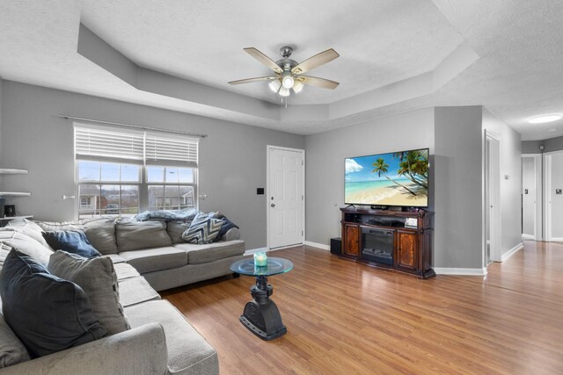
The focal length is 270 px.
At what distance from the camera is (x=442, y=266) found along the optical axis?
4.02 metres

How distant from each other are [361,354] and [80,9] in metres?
3.48

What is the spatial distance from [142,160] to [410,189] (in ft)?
13.4

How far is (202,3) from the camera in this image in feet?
7.25

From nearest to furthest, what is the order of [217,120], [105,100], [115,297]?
[115,297]
[105,100]
[217,120]

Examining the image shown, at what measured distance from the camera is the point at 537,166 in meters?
6.47

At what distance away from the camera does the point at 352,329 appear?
2.43 m

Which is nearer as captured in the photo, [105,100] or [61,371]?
[61,371]

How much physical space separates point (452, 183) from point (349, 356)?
3144 mm

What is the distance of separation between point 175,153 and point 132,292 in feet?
8.75

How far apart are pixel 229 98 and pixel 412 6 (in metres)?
2.73

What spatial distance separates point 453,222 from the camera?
13.1 feet

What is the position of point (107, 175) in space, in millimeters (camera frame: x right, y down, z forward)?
(-2441, -173, 3771)

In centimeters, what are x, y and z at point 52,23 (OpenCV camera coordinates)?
(-176, -126, 206)

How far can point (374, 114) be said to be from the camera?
14.7 ft

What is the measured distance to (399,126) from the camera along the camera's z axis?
4.44 metres

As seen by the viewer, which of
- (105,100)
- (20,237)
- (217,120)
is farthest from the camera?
(217,120)

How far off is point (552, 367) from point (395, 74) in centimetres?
331

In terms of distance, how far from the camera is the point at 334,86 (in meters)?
3.12

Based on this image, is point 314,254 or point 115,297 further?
point 314,254

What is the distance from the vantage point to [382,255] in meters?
4.32

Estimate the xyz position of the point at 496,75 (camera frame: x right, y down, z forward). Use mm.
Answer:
(2346, -1228, 2928)
